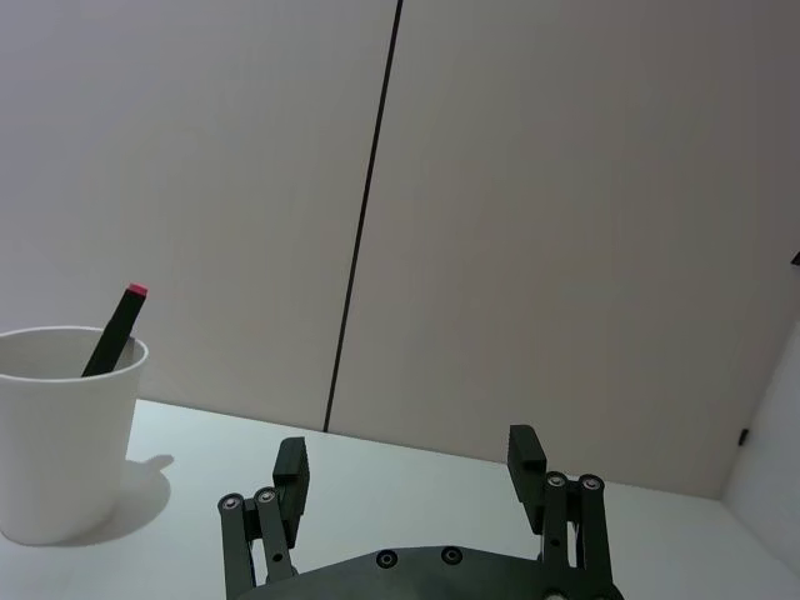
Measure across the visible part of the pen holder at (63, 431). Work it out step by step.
True size ~ 13.5 cm
Edges: (74, 326), (74, 536)
Size in the image = 536 - 326 = 210 px
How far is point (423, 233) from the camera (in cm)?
43.9
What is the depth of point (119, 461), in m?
0.32
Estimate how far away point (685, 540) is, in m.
0.43
